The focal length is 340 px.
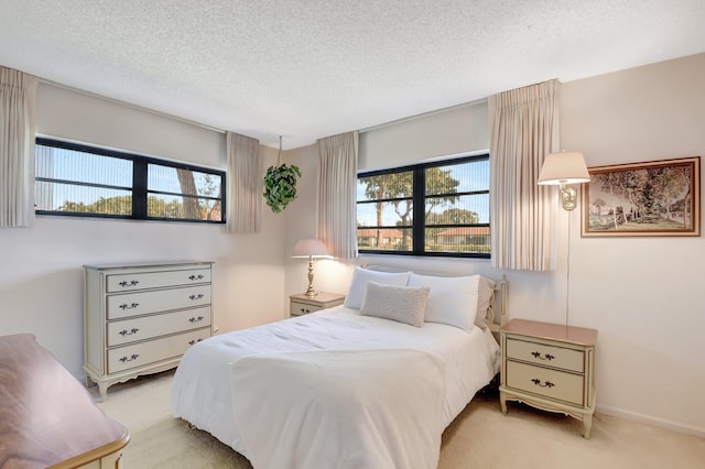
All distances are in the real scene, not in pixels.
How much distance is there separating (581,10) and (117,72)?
3.17 m

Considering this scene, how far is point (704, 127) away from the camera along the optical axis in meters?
2.27

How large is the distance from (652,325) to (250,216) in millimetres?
4014

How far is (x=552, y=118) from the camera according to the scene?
2.71 m

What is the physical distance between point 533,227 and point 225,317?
3478mm

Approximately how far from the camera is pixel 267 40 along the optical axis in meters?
2.18

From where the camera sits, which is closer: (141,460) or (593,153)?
(141,460)

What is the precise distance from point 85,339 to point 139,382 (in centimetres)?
60

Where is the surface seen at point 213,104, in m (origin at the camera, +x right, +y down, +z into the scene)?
(-1.33, -1.24, 3.21)

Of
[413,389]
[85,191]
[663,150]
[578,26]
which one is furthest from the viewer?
[85,191]

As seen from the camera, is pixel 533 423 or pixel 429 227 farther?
pixel 429 227

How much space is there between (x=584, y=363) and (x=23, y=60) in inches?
176

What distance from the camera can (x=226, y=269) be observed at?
13.5ft

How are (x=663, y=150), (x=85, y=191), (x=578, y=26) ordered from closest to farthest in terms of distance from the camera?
(x=578, y=26), (x=663, y=150), (x=85, y=191)

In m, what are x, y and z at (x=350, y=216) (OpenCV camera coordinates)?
(-0.02, -0.22, 4.01)

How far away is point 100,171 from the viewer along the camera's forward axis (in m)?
3.16

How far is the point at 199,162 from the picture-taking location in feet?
12.6

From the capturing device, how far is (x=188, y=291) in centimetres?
325

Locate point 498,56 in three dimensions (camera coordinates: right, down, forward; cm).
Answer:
(102, -125, 236)

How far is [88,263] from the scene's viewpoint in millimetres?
3008

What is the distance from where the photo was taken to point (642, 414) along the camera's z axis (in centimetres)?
242

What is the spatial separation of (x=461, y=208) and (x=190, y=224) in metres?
2.94

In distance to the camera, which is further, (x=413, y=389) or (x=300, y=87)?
(x=300, y=87)
